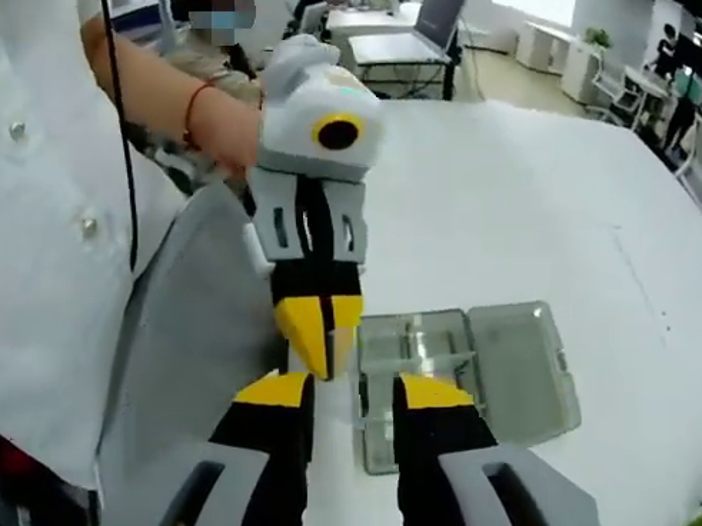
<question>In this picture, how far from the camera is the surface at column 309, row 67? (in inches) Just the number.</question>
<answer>5.8</answer>
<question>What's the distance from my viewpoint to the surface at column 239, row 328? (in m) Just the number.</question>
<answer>0.316</answer>
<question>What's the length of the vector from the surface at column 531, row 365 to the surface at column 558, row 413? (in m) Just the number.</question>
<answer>0.069</answer>
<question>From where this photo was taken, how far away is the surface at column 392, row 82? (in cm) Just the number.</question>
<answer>234.8</answer>
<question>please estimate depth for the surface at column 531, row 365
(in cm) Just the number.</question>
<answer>28.1</answer>
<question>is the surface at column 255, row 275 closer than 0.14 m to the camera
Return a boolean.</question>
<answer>false</answer>
